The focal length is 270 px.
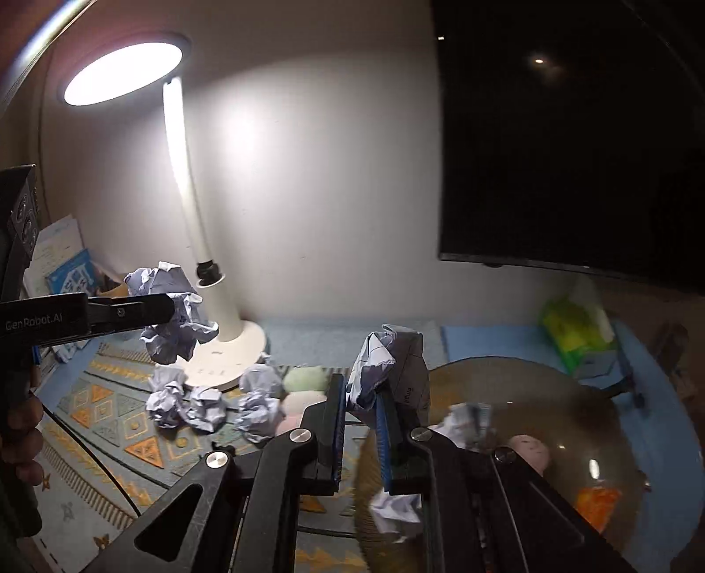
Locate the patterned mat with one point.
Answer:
(105, 423)

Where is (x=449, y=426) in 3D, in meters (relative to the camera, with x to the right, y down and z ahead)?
(0.074, 0.091, 0.195)

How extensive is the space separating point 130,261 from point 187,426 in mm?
385

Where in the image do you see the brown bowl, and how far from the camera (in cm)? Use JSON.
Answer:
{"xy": [565, 418], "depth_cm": 21.3}

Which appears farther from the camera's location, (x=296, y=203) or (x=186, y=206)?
(x=296, y=203)

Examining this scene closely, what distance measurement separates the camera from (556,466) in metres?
0.19

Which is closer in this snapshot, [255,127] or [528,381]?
[528,381]

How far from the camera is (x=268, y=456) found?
0.07m

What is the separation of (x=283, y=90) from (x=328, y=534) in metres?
0.49

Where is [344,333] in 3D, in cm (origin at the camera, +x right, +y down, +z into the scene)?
(-1.8, 3.3, 41.6)

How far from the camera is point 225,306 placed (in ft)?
1.20

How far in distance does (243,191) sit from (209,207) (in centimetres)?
6.8

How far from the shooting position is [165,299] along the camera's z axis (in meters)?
0.14

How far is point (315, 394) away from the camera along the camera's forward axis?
0.947ft

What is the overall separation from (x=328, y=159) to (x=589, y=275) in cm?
42.9

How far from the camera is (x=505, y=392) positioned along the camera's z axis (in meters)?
0.25

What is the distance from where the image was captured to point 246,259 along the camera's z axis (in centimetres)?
39.3

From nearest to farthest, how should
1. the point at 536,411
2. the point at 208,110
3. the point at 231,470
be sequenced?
the point at 231,470 → the point at 536,411 → the point at 208,110

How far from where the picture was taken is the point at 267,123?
0.28m
